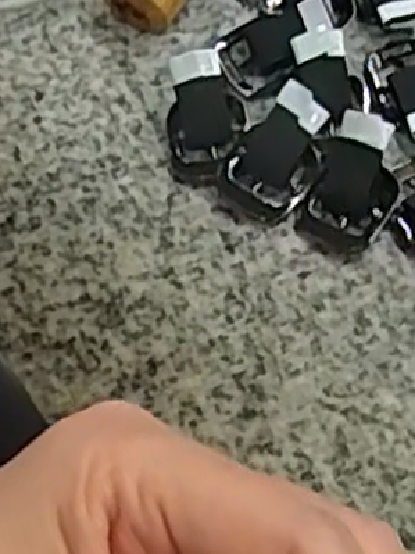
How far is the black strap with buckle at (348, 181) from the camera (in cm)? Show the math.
Edges: (378, 115), (333, 249)
Physical span ≈ 4.2 cm
Apparent span = √((378 - 333)² + (249 - 115)²) = 141 px
Focal length ≈ 950 px
Distance = focal length · physical span / apparent span = 950 · 4.2 / 141 = 28.3 cm
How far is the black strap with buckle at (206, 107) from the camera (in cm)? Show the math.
Edges: (205, 48), (205, 184)
Physical span ≈ 4.2 cm
Apparent span = 184 - 48 = 136 px
Distance = focal length · physical span / apparent span = 950 · 4.2 / 136 = 29.3 cm
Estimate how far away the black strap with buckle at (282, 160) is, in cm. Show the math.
Edges: (322, 106), (239, 212)
Physical span ≈ 4.1 cm
Apparent span = √((322 - 239)² + (212 - 106)²) = 135 px
Distance = focal length · physical span / apparent span = 950 · 4.1 / 135 = 28.9 cm
